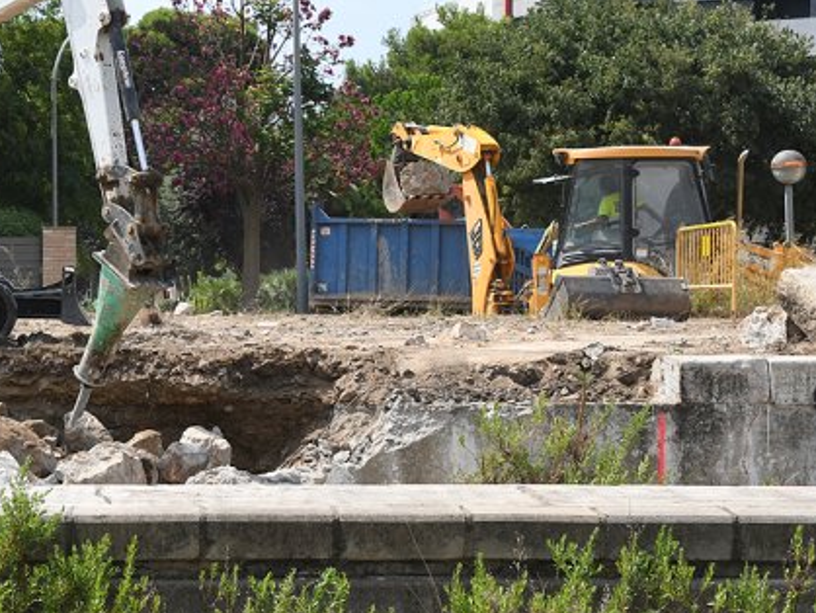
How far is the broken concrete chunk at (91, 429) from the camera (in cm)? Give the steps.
Edges: (62, 439), (113, 439)
True size: about 36.7 cm
Apparent size = 113 - 62 = 51 px
Focal length: about 1660 px
Depth = focal length * true size / apparent size = 1660 * 36.7 / 51 = 1194.5 cm
